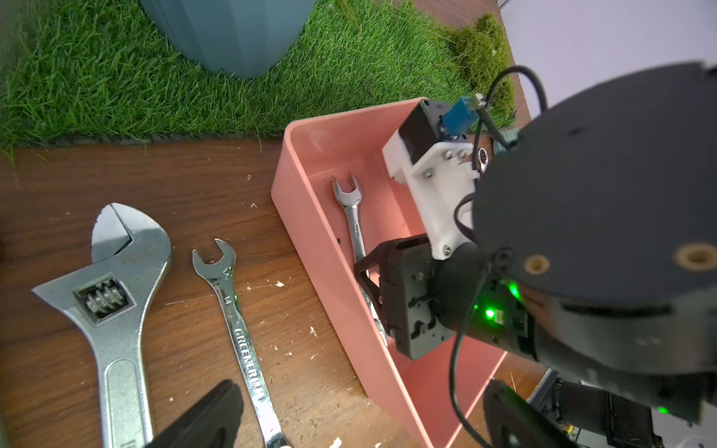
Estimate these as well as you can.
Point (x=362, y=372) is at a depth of 0.22 metres.
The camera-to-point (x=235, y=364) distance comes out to 0.19 metres.
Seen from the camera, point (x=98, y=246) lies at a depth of 0.16 metres.
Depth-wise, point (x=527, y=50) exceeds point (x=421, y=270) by 0.45 metres.
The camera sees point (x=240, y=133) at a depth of 0.21 metres.
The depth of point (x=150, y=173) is 0.18 metres.
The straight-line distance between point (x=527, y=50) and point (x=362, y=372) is 0.77 metres.
